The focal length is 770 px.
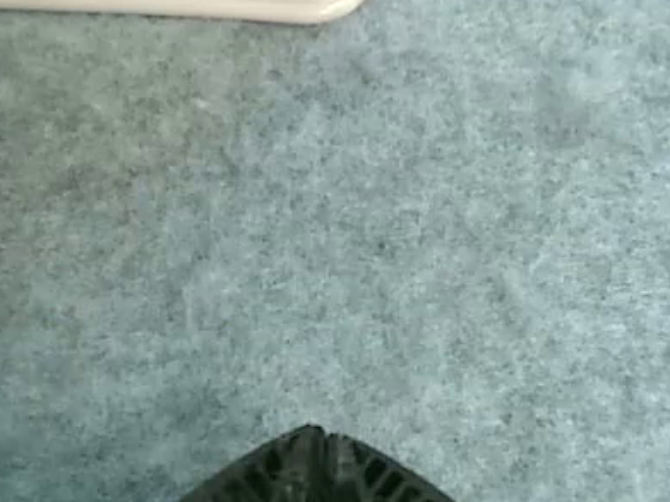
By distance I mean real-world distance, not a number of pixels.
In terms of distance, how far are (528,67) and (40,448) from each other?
0.445 feet

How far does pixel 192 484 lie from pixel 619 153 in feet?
0.388

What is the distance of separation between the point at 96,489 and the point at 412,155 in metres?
0.096

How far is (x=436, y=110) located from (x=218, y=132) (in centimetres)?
5.0

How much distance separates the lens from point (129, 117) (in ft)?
0.585

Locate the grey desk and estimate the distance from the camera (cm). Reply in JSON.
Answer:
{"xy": [581, 235], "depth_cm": 16.9}

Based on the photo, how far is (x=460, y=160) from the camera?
175 millimetres

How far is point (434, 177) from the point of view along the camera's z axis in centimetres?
17.4

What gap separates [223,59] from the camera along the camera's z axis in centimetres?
18.5

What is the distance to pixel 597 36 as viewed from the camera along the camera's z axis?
0.189 m

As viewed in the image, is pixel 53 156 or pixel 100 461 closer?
pixel 100 461

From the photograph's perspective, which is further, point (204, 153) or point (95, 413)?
point (204, 153)

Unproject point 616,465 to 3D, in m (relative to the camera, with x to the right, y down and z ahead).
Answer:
(0.056, 0.043, 0.150)

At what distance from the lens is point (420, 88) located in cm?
18.3

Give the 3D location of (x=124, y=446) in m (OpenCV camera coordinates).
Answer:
(-0.041, 0.038, 0.150)

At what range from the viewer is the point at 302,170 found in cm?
17.4

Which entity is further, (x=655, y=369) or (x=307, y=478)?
(x=655, y=369)

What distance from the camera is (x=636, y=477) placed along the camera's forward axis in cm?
14.9
